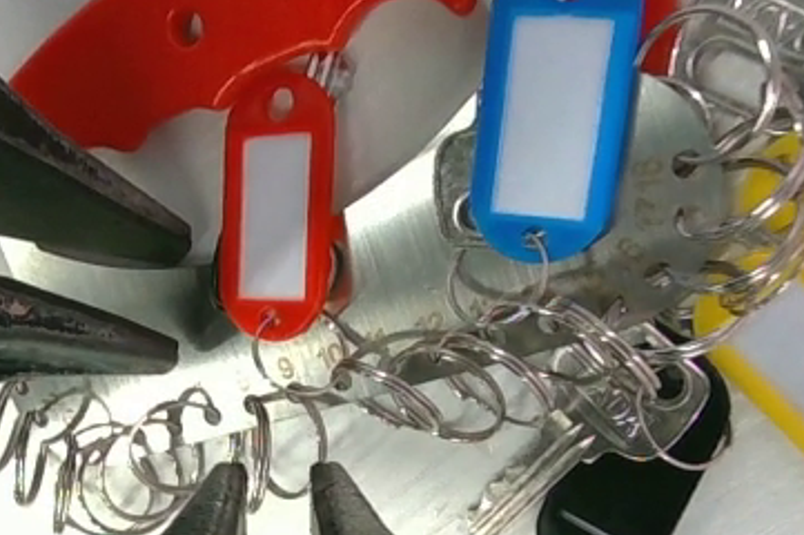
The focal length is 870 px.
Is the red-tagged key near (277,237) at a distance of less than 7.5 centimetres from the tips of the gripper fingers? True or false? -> true
